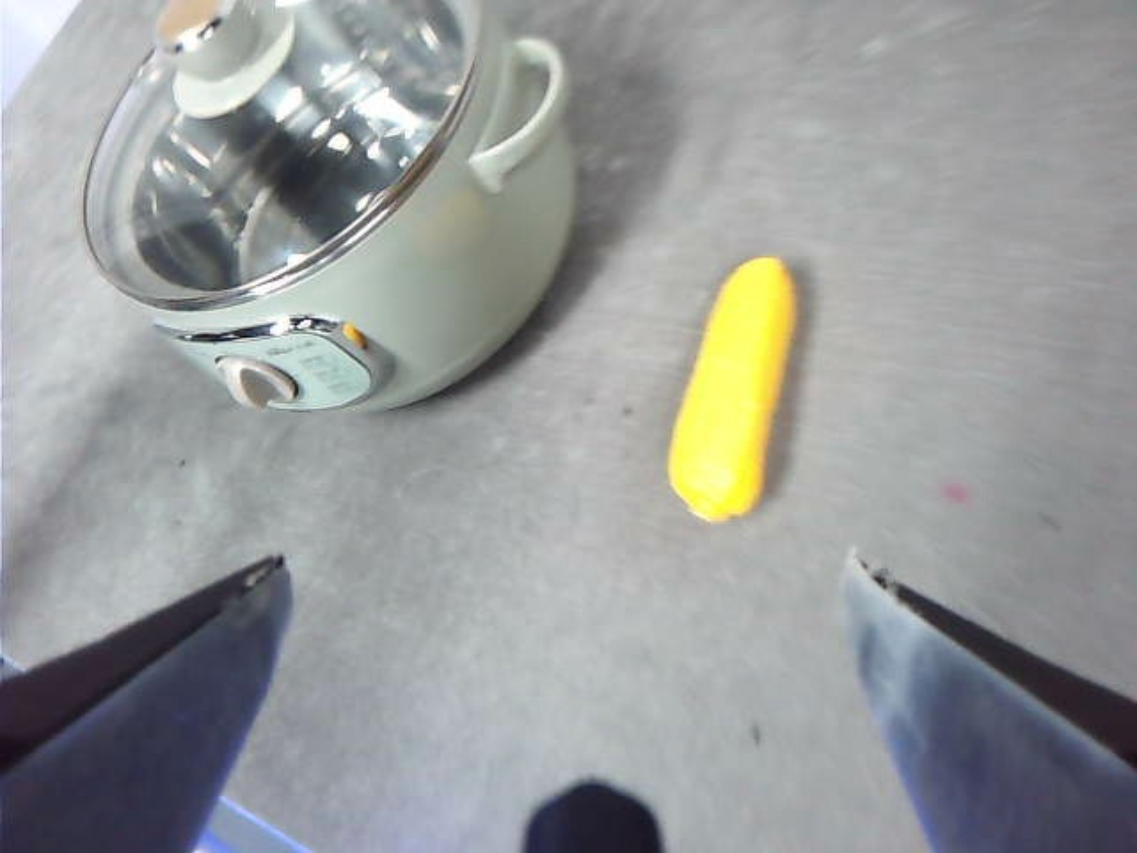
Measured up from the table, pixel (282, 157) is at 0.07 m.
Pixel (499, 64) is 0.12 m above the table.
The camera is 0.36 m above the table.
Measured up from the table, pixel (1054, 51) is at 0.00 m.
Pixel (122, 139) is 0.13 m above the table.
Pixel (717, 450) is 0.03 m above the table.
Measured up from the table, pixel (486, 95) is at 0.12 m.
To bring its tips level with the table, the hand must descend 0.25 m.
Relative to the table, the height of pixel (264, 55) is 0.16 m.
